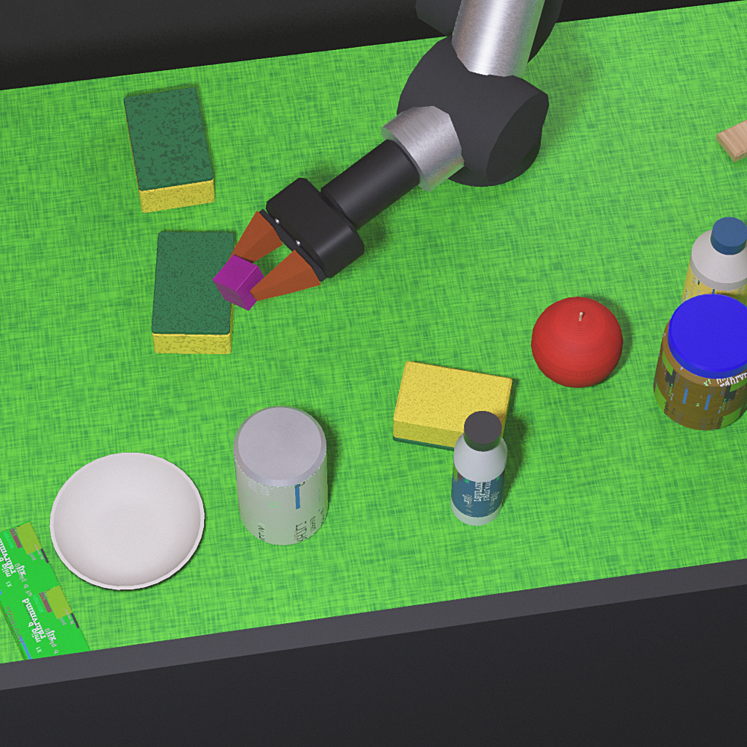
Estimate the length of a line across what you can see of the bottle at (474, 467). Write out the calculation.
True span ≈ 4.2 cm
Edge pixels: (453, 466), (505, 470)
Apparent span = √((505 - 453)² + (470 - 466)²) = 52 px
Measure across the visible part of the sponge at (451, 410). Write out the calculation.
True span ≈ 6.8 cm
Edge pixels: (445, 449), (458, 369)
Apparent span = √((458 - 445)² + (449 - 369)²) = 81 px
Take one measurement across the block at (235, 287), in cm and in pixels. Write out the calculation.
True span ≈ 3.6 cm
Edge pixels: (229, 301), (248, 262)
Apparent span = √((248 - 229)² + (301 - 262)²) = 43 px
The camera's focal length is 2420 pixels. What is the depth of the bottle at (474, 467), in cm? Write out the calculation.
Distance from the camera = focal length · true span / apparent span = 2420 · 4.2 / 52 = 195.5 cm
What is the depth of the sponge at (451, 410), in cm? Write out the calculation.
Distance from the camera = focal length · true span / apparent span = 2420 · 6.8 / 81 = 203.2 cm
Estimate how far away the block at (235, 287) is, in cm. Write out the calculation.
Distance from the camera = focal length · true span / apparent span = 2420 · 3.6 / 43 = 202.6 cm
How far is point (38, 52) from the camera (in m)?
2.730
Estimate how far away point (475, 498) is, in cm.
196.3
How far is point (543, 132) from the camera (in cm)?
221.1
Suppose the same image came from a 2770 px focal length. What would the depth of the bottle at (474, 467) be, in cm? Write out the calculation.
Distance from the camera = focal length · true span / apparent span = 2770 · 4.2 / 52 = 223.7 cm
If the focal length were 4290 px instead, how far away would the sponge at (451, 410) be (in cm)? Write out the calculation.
Distance from the camera = focal length · true span / apparent span = 4290 · 6.8 / 81 = 360.1 cm
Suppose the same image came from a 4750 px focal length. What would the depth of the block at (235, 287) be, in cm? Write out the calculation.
Distance from the camera = focal length · true span / apparent span = 4750 · 3.6 / 43 = 397.7 cm
